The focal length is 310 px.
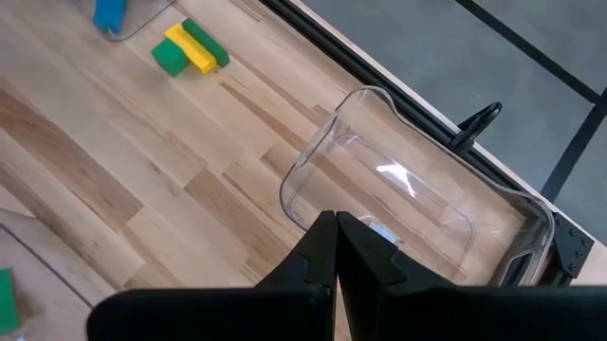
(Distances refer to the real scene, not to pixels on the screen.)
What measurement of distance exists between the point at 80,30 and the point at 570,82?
2.060 meters

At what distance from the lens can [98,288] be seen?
1.131 ft

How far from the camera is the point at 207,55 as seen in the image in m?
0.414

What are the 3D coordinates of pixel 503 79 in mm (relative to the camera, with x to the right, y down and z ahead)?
(978, -468, 1555)

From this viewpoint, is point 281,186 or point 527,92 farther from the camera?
point 527,92

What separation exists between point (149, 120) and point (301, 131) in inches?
7.79

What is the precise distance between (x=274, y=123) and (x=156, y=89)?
16.3 cm

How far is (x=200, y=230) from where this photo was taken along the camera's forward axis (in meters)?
0.373

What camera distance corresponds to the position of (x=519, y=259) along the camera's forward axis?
339mm

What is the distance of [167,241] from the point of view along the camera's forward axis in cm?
36.6

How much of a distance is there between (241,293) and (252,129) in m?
0.389

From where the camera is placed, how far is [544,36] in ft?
5.430

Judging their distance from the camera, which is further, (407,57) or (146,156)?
(407,57)

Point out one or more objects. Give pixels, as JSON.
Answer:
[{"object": "empty clear tray", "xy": [407, 189]}]

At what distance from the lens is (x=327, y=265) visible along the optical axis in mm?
67

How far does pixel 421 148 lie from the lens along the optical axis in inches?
17.03

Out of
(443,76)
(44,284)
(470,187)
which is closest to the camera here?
(44,284)

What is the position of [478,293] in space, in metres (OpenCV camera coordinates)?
(0.020, 0.014, 0.036)
